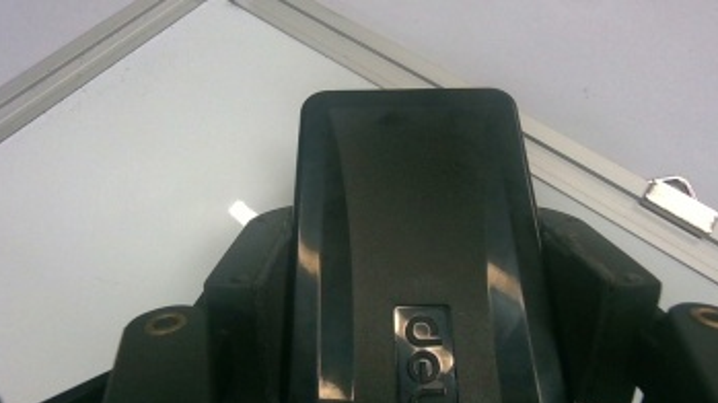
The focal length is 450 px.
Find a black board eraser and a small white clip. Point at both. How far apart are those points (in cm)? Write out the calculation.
Black board eraser: at (408, 186), depth ≈ 8.9 cm
Small white clip: at (679, 202), depth ≈ 11.8 cm
Offset in the image plane ≈ 7.4 cm
Depth offset = 11.8 - 8.9 = 2.9 cm
Distance = sqrt(offset in the image plane^2 + depth offset^2) = sqrt(7.4^2 + 2.9^2) = 7.9 cm
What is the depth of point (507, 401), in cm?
7.0
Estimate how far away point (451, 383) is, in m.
0.071
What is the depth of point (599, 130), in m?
0.146
